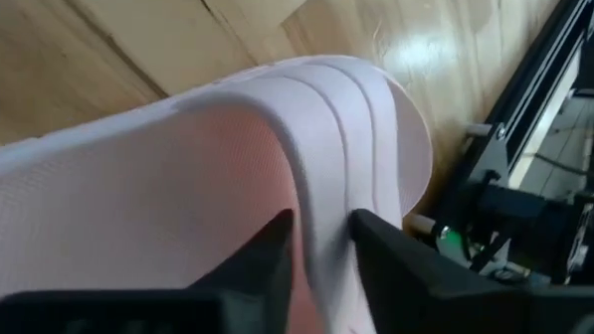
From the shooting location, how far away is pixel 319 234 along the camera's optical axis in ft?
0.312

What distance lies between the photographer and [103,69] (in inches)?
3.98

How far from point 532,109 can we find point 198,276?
40.6 cm

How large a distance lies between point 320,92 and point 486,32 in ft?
0.824

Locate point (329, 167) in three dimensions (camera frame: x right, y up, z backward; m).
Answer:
(0.010, 0.000, -0.096)

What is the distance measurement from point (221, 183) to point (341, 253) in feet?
0.167

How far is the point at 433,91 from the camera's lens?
0.789ft

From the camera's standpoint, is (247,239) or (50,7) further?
(247,239)

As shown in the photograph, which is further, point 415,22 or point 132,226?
point 415,22

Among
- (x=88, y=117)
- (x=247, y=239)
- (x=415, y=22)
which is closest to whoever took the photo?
(x=88, y=117)

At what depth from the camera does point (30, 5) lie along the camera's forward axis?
0.284 ft

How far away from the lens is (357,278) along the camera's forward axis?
0.379 ft

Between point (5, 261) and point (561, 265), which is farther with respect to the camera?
point (561, 265)

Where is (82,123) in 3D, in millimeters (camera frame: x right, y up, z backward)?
(-68, 14, -101)

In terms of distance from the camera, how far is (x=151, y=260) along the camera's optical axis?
0.114 m

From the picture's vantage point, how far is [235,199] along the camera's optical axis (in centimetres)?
12.5

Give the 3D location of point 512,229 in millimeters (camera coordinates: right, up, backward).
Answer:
(162, -47, -239)

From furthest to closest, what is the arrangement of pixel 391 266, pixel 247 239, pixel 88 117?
pixel 247 239, pixel 88 117, pixel 391 266

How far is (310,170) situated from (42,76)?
0.082 m

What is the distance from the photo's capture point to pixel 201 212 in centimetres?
12.1

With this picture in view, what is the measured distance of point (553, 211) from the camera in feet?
0.749

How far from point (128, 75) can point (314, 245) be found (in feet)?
0.270

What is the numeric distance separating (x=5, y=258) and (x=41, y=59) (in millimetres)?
56
